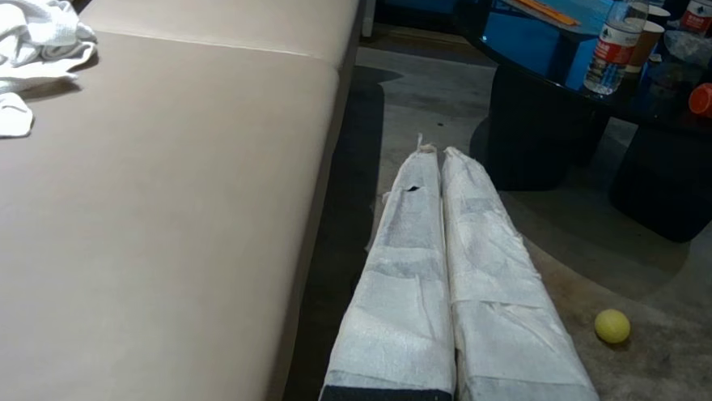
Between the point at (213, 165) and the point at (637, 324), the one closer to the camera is the point at (213, 165).
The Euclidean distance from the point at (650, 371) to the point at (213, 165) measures 90 centimeters.
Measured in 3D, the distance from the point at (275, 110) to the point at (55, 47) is 32 centimeters.
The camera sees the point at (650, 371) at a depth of 98 centimeters.
